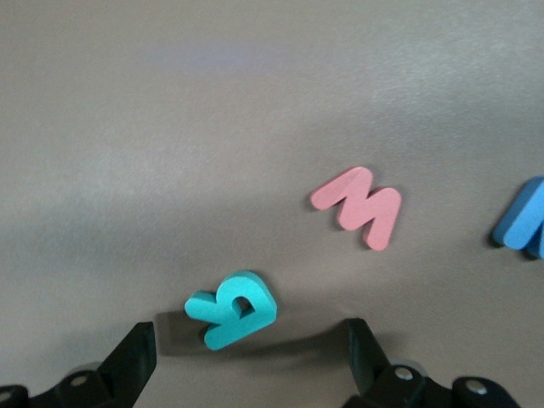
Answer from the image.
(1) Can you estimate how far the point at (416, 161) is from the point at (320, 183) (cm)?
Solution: 4.0 cm.
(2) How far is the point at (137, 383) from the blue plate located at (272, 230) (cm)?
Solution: I can't find the blue plate in this picture.
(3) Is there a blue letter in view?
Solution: Yes.
